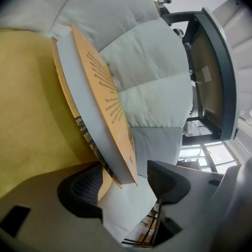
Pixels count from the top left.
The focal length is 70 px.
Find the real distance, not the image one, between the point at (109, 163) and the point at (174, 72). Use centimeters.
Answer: My estimate is 34.1 centimeters.
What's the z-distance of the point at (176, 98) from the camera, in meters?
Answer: The point at (176, 98) sits about 0.249 meters away.
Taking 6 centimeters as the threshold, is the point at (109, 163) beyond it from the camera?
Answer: yes
